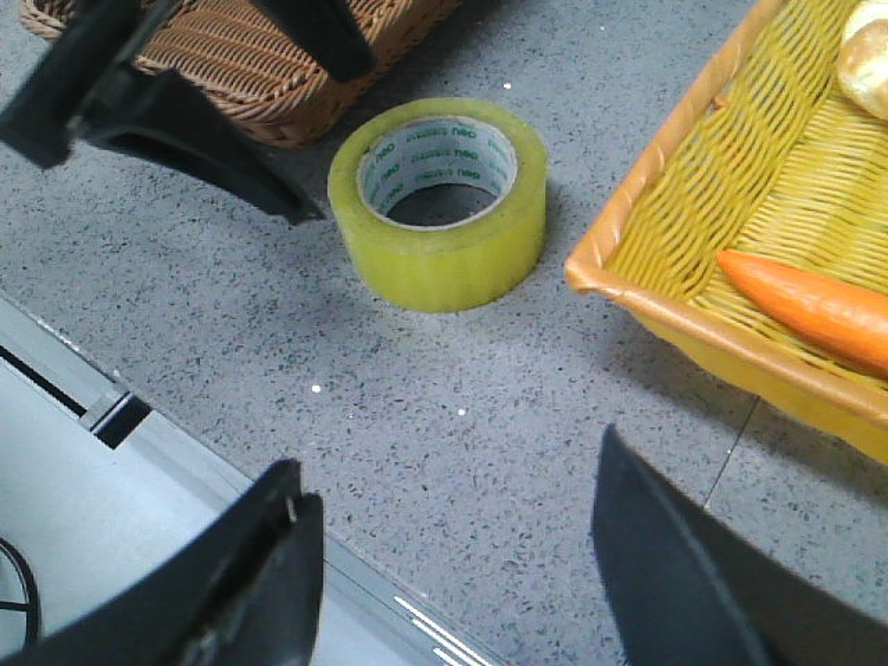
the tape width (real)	4 inches
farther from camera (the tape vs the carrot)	The tape
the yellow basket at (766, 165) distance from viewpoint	14 inches
